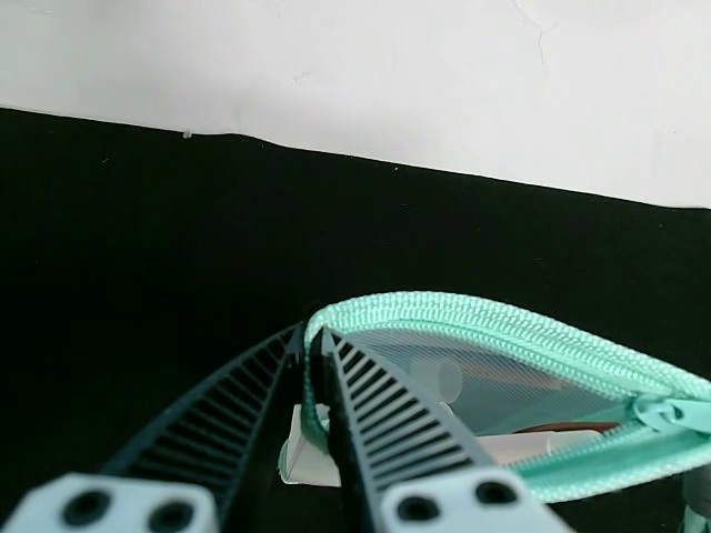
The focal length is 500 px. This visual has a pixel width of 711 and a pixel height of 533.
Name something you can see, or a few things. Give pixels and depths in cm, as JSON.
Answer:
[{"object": "zip slider", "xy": [657, 413], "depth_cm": 15.6}, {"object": "white wall", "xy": [444, 79], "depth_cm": 27.2}]

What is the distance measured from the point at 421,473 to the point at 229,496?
32 mm

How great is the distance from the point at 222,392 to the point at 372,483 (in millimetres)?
38

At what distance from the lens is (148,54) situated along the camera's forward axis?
0.246 m

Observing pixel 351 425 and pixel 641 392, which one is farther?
pixel 641 392

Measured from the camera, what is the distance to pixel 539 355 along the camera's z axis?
16.4 cm

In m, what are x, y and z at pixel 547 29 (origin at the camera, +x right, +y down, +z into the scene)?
(0.107, -0.131, 0.281)

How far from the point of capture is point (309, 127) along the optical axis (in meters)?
0.258

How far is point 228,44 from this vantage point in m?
0.252

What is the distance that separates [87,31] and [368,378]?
231 mm

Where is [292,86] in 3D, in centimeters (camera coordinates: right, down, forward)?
(-3.2, -9.2, 25.8)

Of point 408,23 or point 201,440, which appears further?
point 408,23

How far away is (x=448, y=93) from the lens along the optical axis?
27.2cm

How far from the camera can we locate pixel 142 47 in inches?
9.65

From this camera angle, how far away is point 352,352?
0.117m

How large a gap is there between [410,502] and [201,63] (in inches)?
9.34

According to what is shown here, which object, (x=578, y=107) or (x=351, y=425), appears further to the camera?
(x=578, y=107)

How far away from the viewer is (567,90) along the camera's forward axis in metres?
0.283
